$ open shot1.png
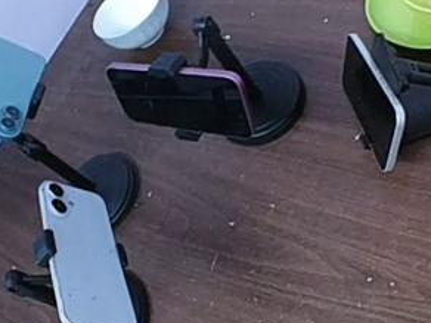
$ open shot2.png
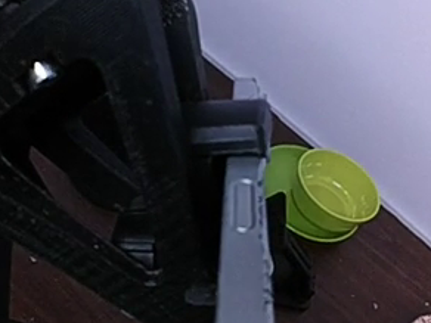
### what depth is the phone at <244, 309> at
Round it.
3 inches

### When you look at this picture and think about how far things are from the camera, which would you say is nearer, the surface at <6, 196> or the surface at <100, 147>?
the surface at <6, 196>

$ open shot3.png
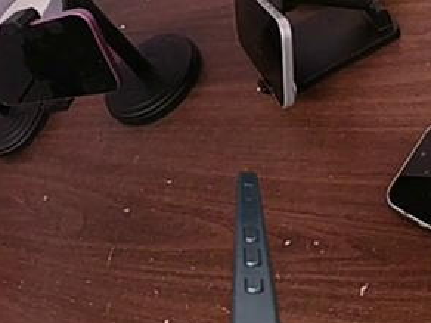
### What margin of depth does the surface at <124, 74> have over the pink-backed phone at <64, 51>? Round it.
6 inches

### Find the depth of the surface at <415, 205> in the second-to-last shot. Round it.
27 inches

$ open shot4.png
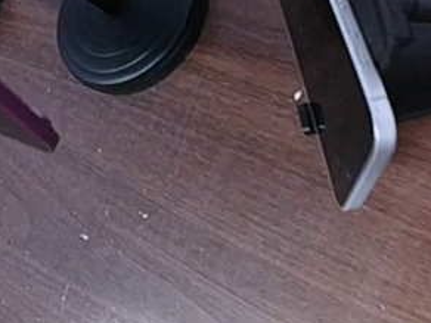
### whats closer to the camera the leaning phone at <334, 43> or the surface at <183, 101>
the leaning phone at <334, 43>

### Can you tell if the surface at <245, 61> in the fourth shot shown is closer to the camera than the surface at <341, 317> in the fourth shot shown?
no

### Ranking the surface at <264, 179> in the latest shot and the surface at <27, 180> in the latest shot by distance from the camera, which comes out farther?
the surface at <27, 180> in the latest shot

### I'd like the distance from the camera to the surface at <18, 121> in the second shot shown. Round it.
4 inches

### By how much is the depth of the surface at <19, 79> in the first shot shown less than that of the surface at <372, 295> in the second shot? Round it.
4 inches

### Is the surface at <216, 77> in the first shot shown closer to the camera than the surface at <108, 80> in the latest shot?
no

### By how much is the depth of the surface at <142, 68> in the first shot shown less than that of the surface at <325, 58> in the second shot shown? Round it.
9 inches

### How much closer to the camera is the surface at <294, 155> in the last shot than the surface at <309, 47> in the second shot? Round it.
16 inches

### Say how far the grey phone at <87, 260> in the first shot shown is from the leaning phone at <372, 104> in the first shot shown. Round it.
11 inches

